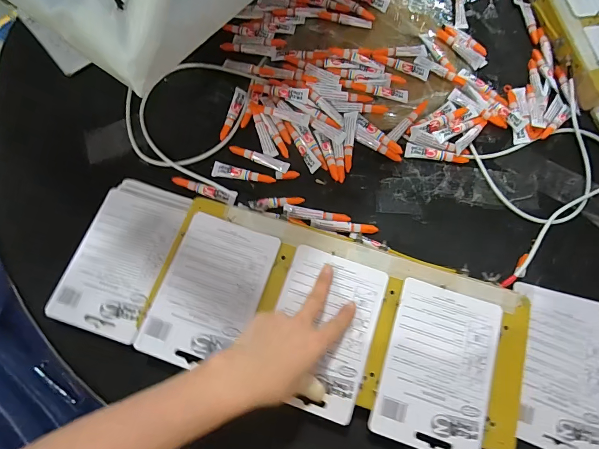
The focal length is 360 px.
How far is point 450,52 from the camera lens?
1.809 ft

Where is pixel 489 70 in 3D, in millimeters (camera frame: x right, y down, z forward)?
(299, -242, 549)

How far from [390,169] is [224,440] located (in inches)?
15.33

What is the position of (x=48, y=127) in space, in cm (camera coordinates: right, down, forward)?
(-35.5, -13.7, 51.5)

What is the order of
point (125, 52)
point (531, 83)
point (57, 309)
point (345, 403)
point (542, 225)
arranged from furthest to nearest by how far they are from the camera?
point (531, 83)
point (542, 225)
point (57, 309)
point (345, 403)
point (125, 52)

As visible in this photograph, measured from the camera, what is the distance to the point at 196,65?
549 millimetres

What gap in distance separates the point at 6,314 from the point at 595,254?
85.2 cm

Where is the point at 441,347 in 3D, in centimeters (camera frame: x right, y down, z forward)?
(15.4, 13.3, 38.0)

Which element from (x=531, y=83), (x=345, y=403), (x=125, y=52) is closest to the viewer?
(x=125, y=52)

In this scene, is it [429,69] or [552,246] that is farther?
[429,69]

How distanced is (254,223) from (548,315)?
374 millimetres

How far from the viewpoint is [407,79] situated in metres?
0.525

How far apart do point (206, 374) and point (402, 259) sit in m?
0.249

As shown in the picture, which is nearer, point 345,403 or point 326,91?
point 345,403

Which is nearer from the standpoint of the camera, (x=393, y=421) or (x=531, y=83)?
(x=393, y=421)

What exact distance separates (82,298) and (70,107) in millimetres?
289

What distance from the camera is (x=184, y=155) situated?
50.0 cm

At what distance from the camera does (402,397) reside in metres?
0.363

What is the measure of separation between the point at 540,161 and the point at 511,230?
0.119 m

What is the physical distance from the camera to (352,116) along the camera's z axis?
502 mm

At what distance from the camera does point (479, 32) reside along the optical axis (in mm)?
576

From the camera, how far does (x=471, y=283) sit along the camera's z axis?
0.403 meters

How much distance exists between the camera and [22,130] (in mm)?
512
